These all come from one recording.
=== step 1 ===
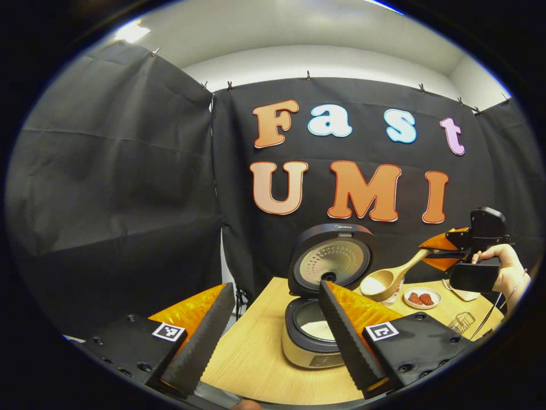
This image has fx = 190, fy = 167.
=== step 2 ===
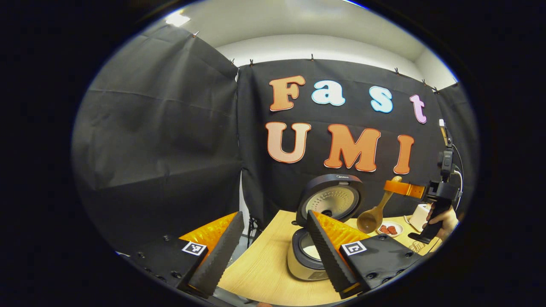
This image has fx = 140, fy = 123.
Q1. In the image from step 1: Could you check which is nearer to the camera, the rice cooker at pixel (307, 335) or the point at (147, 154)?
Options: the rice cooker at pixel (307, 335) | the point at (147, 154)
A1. the rice cooker at pixel (307, 335)

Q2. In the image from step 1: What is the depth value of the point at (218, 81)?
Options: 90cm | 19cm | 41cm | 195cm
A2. 90cm

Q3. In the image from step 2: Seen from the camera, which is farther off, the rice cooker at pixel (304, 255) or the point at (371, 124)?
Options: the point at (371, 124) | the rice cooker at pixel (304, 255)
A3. the point at (371, 124)

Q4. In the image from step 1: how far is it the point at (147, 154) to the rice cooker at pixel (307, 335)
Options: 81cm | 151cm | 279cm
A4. 81cm

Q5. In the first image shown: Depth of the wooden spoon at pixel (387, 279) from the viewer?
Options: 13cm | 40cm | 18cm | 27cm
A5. 27cm

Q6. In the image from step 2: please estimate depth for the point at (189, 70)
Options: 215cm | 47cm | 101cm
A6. 47cm

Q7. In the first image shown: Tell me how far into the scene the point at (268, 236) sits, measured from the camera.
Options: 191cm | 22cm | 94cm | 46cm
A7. 94cm

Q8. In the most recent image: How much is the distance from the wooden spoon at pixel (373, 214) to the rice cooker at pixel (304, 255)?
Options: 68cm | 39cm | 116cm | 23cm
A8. 23cm

